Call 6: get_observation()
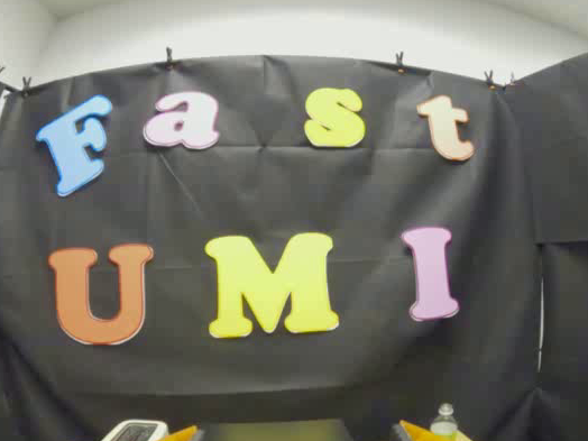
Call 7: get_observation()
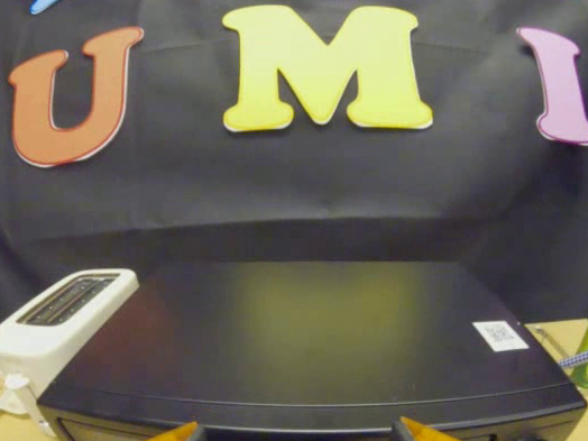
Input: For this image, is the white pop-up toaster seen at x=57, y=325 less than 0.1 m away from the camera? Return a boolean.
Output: false
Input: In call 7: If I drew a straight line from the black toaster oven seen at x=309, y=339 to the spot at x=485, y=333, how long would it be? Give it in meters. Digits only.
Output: 0.130
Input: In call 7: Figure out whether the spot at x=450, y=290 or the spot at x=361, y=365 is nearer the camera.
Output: spot at x=361, y=365
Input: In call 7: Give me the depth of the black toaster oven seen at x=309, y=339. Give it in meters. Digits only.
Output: 0.229
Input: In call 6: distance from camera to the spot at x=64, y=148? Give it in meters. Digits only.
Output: 0.980
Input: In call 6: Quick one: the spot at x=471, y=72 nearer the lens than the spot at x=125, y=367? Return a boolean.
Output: false
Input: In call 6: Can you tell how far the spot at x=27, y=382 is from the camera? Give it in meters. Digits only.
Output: 0.776
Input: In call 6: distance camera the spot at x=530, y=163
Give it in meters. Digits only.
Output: 1.114
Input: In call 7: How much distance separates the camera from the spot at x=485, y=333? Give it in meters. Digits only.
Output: 0.223
